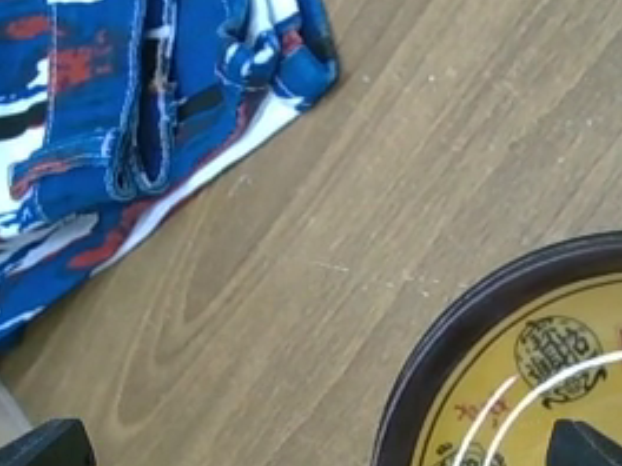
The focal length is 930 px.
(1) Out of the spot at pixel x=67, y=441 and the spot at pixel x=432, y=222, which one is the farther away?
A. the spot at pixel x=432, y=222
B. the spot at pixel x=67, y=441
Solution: A. the spot at pixel x=432, y=222
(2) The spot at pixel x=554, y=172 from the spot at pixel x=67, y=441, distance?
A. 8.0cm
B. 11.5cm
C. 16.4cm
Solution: C. 16.4cm
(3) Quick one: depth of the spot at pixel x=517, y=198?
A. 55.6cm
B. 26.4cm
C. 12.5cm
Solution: B. 26.4cm
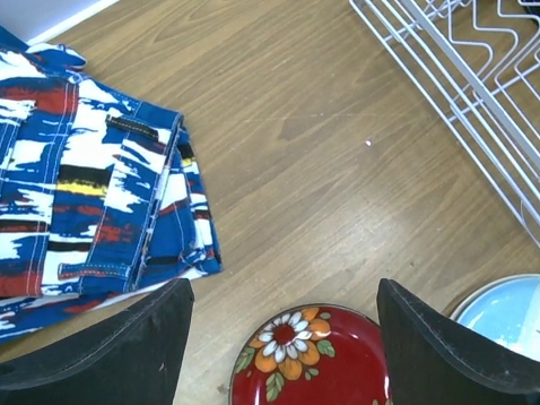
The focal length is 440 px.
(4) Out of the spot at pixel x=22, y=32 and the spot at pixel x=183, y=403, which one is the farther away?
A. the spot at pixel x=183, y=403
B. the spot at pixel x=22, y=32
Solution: B. the spot at pixel x=22, y=32
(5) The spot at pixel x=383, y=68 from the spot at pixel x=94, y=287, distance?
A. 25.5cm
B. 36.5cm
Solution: B. 36.5cm
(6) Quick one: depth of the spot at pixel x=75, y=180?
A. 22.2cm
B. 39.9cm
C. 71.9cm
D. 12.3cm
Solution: B. 39.9cm
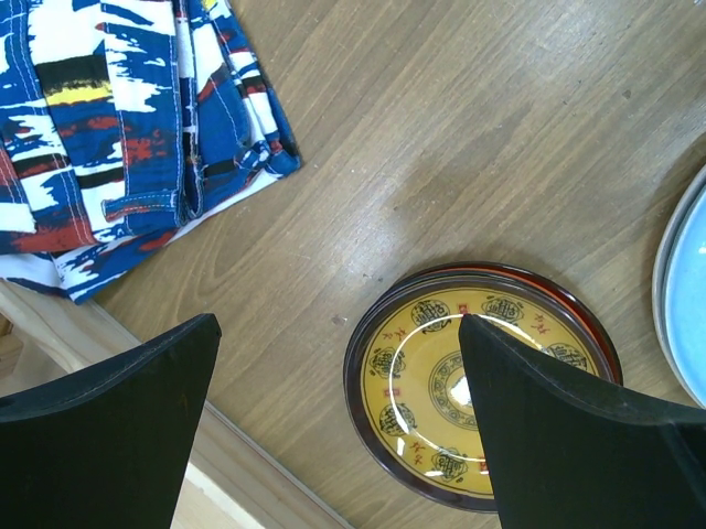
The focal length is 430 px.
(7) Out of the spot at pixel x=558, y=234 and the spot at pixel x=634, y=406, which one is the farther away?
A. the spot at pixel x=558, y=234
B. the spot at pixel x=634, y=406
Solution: A. the spot at pixel x=558, y=234
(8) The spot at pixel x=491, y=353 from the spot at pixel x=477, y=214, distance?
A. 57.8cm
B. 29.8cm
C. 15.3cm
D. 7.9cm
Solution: C. 15.3cm
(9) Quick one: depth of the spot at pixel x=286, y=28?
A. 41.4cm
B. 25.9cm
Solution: B. 25.9cm
